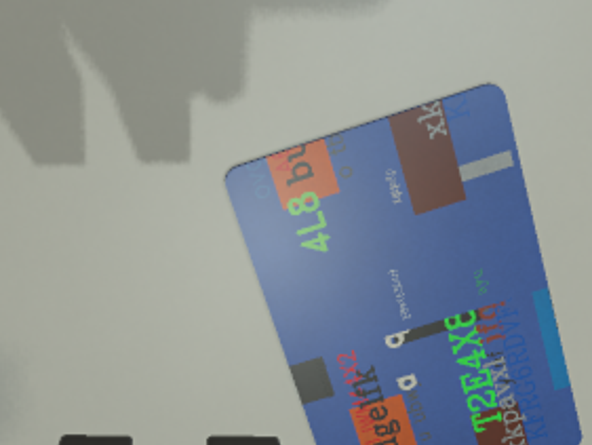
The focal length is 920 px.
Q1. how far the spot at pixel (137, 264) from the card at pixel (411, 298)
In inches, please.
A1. Around 2.2 in.

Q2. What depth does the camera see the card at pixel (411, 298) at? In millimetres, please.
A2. The card at pixel (411, 298) sits about 190 mm away.

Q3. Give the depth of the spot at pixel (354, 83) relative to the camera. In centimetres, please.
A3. I'd estimate 17.1 cm.

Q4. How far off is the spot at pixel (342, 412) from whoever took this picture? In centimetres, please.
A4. Around 20.0 cm.

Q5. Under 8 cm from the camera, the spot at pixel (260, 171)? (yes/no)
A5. no

